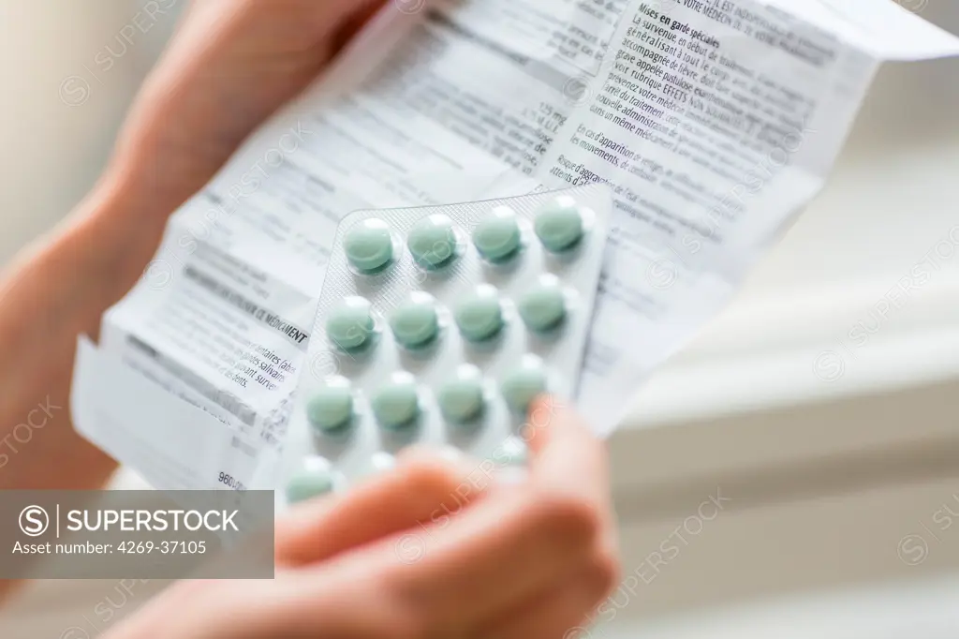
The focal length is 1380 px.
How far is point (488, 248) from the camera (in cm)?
29.2
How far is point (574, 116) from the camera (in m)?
0.30
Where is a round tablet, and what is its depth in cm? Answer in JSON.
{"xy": [523, 385], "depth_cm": 27.5}
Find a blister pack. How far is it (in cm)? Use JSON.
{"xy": [444, 331], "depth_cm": 29.2}
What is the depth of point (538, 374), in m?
0.28
